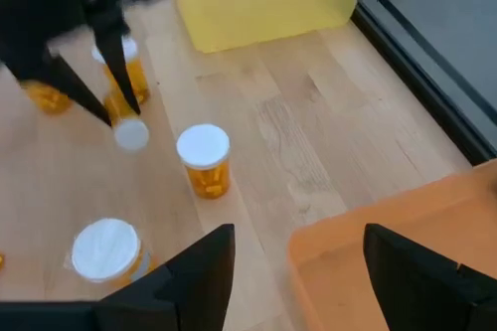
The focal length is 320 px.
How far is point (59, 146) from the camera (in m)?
0.346
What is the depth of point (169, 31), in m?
0.455
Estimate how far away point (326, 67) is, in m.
0.427
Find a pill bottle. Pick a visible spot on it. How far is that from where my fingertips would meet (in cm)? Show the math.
Where the fingertips would meet: at (298, 235), depth ≈ 10.9 cm
Pill bottle: at (203, 145), depth ≈ 27.3 cm
Ahead = object depth − fingertip depth = 27.3 − 10.9 = 16.4 cm
Right of the fingertips ≈ -6.5 cm
Down from the fingertips ≈ -4.8 cm
Distance = √(ahead² + right² + down²) = √(16.4² + (-6.5)² + (-4.8)²) = 18.3 cm
